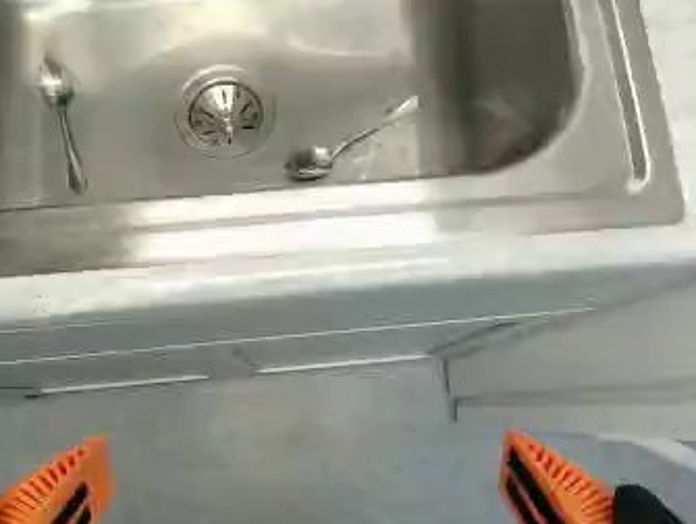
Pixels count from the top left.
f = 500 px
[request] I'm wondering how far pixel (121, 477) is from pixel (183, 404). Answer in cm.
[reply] 21.3 cm.
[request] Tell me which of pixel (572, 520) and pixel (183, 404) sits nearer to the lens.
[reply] Pixel (572, 520).
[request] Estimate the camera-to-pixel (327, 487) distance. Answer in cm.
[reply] 106.9 cm.
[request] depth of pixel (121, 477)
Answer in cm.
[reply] 102.2 cm.
